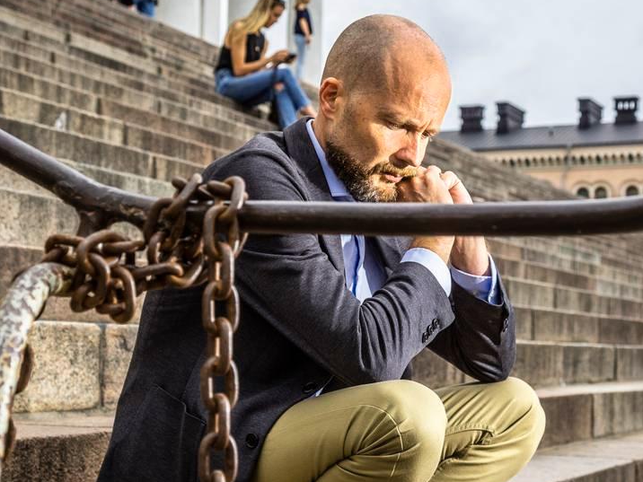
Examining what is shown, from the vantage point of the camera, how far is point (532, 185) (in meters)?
20.2

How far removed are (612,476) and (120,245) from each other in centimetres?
340

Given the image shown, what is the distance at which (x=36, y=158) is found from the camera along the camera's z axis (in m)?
1.59

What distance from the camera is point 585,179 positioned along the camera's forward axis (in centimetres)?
6538

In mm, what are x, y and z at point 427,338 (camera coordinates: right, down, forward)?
(191, 175, 2108)

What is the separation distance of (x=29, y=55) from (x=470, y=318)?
575 cm

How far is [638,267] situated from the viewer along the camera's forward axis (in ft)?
49.7

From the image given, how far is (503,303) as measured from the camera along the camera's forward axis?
2.40 meters

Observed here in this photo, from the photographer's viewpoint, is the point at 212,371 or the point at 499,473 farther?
the point at 499,473

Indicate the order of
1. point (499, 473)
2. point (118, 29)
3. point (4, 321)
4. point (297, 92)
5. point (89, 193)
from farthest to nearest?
point (118, 29), point (297, 92), point (499, 473), point (89, 193), point (4, 321)

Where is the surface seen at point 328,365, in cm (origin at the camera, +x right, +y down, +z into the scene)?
(1, 21, 198)

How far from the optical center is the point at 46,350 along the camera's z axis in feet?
9.77

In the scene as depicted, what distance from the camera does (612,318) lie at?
28.1ft

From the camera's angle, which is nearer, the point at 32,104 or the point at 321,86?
the point at 321,86

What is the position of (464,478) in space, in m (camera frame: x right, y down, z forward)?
(0.29, 0.47, 2.34)

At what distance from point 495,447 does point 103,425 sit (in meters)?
0.92

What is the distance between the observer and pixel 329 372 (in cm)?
209

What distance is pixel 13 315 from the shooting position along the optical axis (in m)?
1.19

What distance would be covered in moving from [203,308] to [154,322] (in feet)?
2.56

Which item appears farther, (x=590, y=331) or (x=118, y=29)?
(x=118, y=29)

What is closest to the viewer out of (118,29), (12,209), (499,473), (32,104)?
(499,473)

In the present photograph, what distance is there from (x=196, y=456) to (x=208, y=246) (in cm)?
74

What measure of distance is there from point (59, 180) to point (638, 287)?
449 inches
